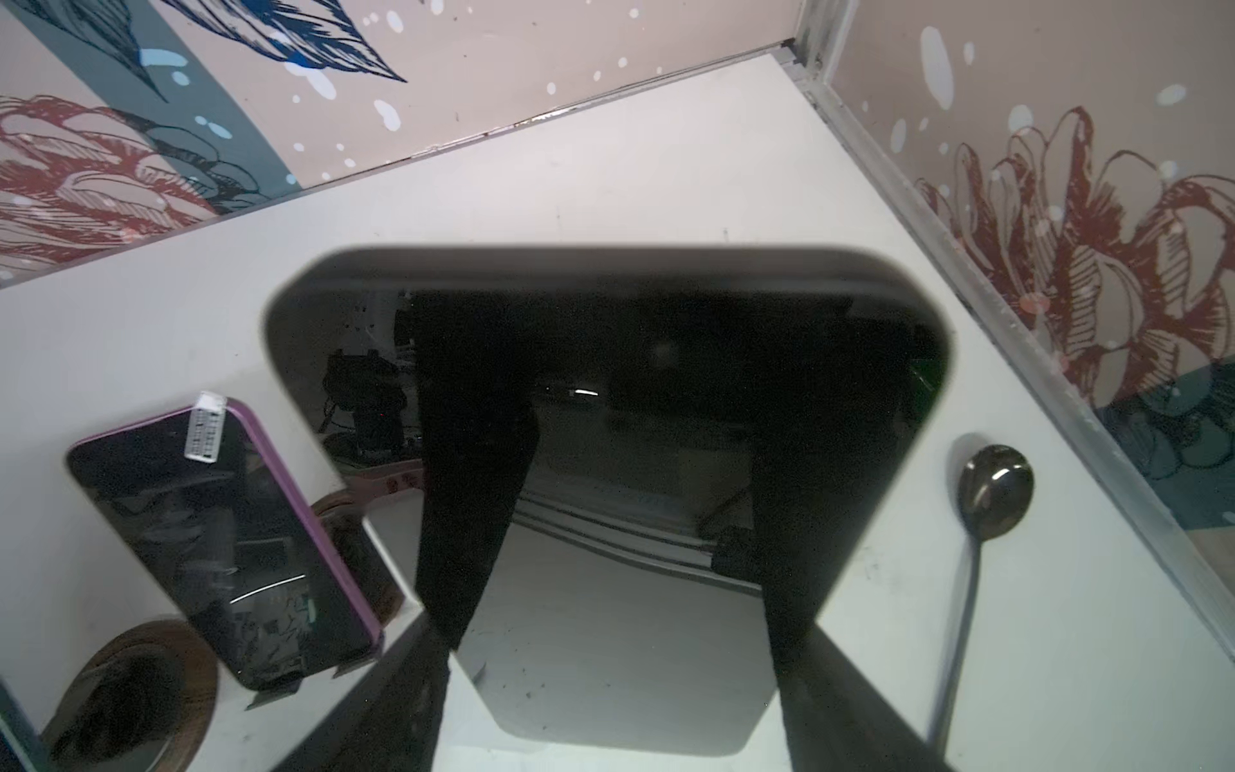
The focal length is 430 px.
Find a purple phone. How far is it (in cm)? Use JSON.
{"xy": [220, 526], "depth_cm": 19.7}
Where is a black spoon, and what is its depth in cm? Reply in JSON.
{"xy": [997, 475], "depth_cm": 26.0}
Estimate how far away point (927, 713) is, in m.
0.23
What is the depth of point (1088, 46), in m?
0.27
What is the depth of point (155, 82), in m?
0.35
